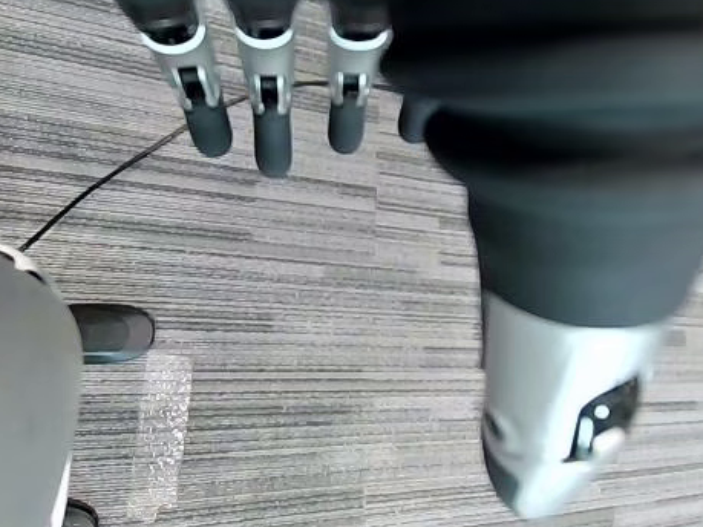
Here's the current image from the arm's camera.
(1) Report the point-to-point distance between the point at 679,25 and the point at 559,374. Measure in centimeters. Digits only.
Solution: 5.9
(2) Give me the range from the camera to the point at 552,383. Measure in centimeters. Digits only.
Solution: 9.0
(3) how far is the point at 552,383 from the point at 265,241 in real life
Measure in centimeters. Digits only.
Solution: 52.6
